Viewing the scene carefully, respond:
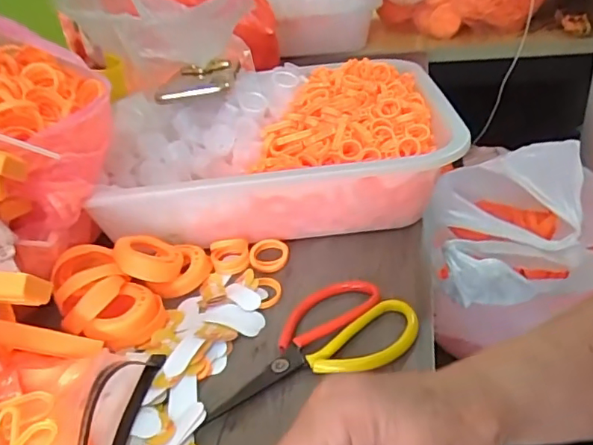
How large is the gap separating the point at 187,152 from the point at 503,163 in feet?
1.111

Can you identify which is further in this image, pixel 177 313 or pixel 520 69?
pixel 520 69

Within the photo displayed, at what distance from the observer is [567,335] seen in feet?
0.886

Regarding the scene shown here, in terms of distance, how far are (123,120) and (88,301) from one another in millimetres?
223

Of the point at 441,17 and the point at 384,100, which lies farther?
the point at 441,17

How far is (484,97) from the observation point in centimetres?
94.7

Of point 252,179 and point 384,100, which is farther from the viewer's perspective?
point 384,100

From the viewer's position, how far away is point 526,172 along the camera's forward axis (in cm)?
56.1

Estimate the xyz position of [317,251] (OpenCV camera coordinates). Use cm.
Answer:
(1.9, 2.8, 49.4)

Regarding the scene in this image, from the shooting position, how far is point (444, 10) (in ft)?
3.334

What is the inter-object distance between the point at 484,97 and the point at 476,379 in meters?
0.819

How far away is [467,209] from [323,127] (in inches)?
8.06

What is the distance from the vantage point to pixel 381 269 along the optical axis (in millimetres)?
462

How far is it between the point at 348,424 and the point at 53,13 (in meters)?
0.702

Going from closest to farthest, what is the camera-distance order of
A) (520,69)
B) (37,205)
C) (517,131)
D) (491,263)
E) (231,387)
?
1. (231,387)
2. (37,205)
3. (491,263)
4. (520,69)
5. (517,131)

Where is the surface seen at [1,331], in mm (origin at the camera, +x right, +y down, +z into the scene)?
(-196, 72, 350)

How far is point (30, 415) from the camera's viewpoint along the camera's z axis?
0.325 metres

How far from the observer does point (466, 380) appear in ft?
0.734

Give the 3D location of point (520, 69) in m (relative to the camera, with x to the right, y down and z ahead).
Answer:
(0.390, -0.266, 0.921)

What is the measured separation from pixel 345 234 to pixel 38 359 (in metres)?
0.277

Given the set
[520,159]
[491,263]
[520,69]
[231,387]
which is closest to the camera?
[231,387]

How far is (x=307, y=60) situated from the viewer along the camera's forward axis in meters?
1.034

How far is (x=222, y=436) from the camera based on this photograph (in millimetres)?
335
